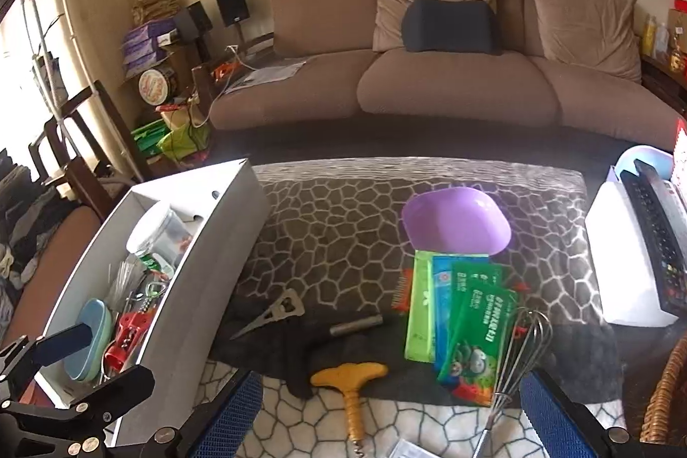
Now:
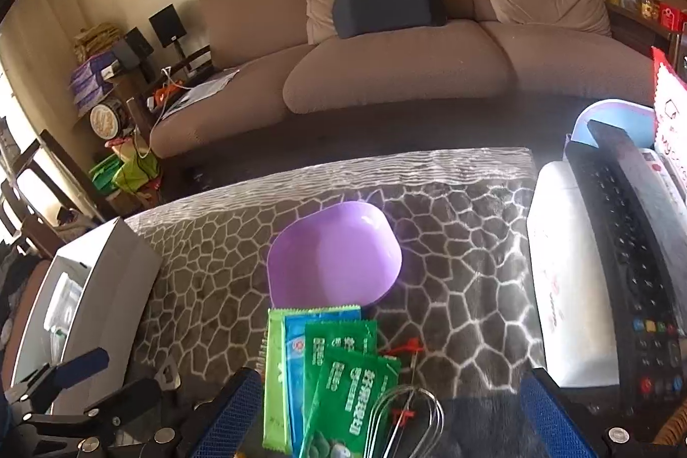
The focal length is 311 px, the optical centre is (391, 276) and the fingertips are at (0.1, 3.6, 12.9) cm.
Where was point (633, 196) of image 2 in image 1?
[660, 206]
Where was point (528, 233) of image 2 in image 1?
[586, 227]
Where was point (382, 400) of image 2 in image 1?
[511, 316]
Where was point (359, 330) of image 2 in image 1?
[490, 270]
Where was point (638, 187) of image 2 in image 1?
[662, 202]
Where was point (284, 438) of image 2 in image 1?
[427, 349]
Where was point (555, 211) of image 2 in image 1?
[614, 211]
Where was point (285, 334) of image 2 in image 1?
[432, 269]
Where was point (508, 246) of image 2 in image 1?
[573, 235]
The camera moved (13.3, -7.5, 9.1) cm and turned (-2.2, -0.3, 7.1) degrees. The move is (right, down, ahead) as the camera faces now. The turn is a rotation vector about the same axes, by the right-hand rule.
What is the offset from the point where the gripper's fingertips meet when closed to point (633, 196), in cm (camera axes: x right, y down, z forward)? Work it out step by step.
In image 1: (660, 206)
Lens distortion: too large to triangulate
Depth by eye ≈ 14.3 cm
Right of the camera ≈ 14.8 cm
Down from the camera ≈ -4.9 cm
Offset = (right, down, depth) - fingertips = (14.8, -4.9, 14.3) - (0.1, 3.6, 12.9) = (14.7, -8.5, 1.4) cm
Between the fingers? no
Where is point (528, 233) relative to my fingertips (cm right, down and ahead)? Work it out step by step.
In image 1: (586, 227)
Lens distortion: too large to triangulate
Depth by eye ≈ 27.4 cm
Right of the camera ≈ 13.0 cm
Down from the camera ≈ -4.1 cm
Offset = (right, down, depth) - fingertips = (13.0, -4.1, 27.4) - (0.1, 3.6, 12.9) = (12.9, -7.7, 14.5) cm
Between the fingers? no
